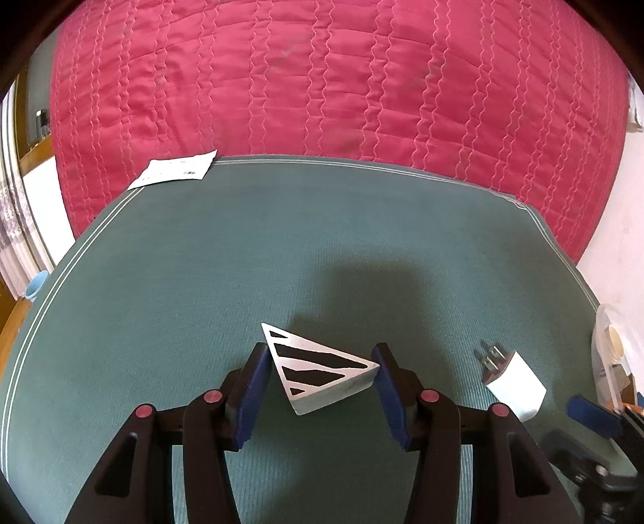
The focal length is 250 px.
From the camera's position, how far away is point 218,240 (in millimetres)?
215

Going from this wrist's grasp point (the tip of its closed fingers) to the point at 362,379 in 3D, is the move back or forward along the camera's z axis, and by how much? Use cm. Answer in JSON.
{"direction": "back", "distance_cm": 2.9}

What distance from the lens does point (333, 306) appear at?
0.173 meters

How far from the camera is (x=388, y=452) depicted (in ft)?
0.349

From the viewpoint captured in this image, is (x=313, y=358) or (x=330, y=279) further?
(x=330, y=279)

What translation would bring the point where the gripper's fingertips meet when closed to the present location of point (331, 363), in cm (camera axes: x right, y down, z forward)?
(0.4, -0.1, -3.0)

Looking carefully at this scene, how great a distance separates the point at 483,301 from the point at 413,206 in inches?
6.24

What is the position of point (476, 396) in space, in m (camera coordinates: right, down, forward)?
(0.100, 0.074, 0.128)

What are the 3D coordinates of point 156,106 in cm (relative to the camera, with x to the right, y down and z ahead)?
(-32.0, -33.8, 30.2)

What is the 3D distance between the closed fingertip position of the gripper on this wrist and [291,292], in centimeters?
6.1

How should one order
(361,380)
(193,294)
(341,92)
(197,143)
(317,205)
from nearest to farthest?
(361,380) → (193,294) → (317,205) → (341,92) → (197,143)

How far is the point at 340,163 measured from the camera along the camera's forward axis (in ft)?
1.254

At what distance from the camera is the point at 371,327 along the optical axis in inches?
6.44

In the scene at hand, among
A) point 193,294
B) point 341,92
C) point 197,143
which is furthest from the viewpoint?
point 197,143

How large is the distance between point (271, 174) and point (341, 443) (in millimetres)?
334

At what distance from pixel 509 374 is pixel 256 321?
16.9cm

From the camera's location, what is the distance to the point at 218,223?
0.770ft

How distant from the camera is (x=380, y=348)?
111mm

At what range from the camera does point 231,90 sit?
31.1 centimetres

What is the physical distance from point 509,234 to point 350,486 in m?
0.362

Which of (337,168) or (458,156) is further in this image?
(458,156)

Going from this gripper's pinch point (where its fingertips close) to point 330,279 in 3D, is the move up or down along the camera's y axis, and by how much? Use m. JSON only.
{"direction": "up", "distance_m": 0.037}

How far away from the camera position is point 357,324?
0.164m

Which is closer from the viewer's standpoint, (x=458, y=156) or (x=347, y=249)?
(x=347, y=249)

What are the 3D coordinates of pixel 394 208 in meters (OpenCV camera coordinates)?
(0.085, -0.089, 0.283)

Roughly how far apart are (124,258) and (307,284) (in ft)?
0.619

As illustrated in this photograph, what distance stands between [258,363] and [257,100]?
42.3cm
